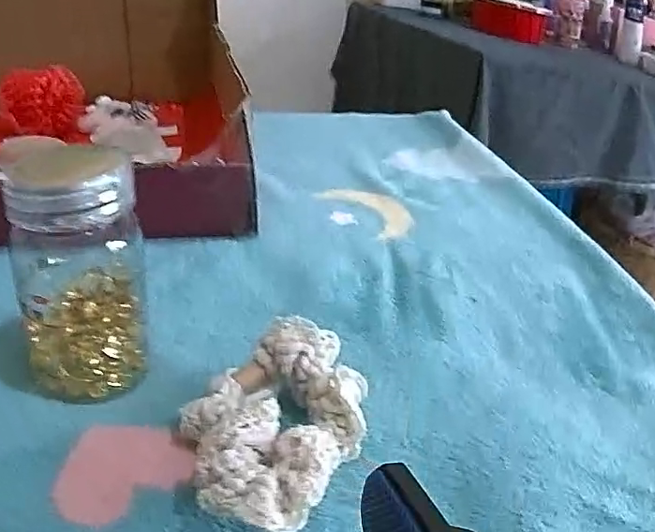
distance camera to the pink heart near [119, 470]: 15.6 cm
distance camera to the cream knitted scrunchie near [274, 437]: 14.6 cm
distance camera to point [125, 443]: 16.5 cm
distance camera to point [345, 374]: 17.2 cm
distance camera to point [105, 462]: 15.7 cm
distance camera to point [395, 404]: 19.7 cm
